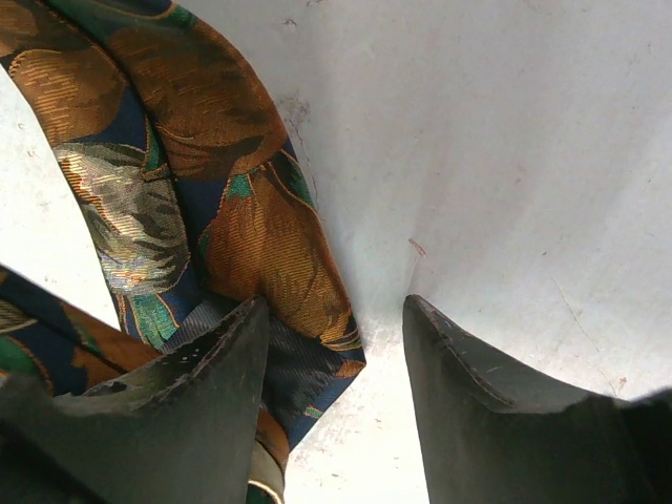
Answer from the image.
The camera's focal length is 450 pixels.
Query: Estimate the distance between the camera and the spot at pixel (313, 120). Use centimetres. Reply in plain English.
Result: I'd say 11.9cm.
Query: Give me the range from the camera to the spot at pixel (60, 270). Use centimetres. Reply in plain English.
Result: 13.5cm, roughly.
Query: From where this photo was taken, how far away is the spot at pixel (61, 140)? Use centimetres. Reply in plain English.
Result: That's 11.5cm.
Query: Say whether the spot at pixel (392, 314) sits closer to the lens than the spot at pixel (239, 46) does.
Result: No
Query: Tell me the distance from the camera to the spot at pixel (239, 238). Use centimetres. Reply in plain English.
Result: Around 12.7cm.
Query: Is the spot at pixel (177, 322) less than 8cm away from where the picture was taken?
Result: No
